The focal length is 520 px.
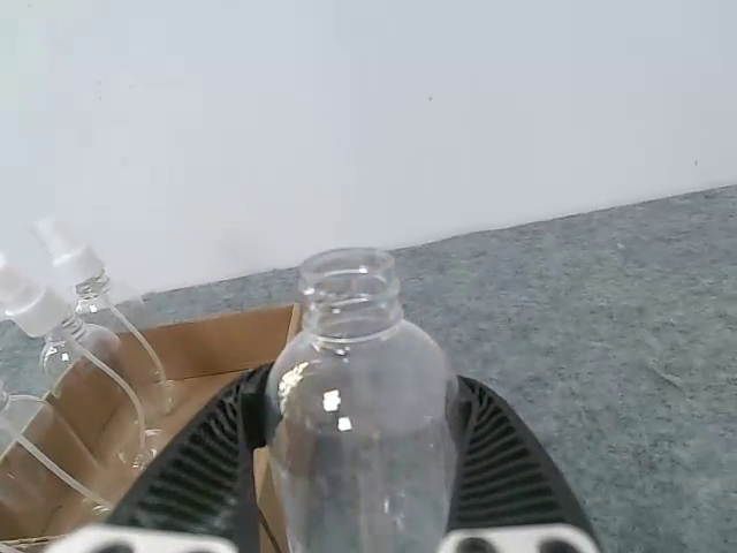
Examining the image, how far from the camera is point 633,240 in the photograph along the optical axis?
0.44 metres

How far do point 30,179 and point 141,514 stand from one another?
1.578 ft

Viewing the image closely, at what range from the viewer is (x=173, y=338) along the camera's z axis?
368 millimetres

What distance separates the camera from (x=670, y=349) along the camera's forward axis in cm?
32.5

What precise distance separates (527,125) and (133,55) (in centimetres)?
32.5

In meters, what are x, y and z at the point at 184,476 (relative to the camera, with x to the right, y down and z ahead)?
(-0.033, 0.033, 0.087)

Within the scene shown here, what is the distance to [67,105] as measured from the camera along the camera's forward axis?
16.74 inches

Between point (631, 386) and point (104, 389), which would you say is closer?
point (631, 386)

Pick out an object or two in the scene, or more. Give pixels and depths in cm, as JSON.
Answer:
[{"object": "bottle", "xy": [350, 381], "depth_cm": 10.7}]

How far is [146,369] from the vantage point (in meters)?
0.33

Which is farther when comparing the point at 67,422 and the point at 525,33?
the point at 525,33

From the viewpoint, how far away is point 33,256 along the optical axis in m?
0.50

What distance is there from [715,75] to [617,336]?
25.6 cm

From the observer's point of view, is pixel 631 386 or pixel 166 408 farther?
pixel 166 408

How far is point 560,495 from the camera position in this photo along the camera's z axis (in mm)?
83

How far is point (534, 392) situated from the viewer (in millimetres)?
315

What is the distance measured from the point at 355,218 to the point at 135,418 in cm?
24.7

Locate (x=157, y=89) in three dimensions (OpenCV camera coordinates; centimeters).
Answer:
(-18.0, -15.2, 42.1)
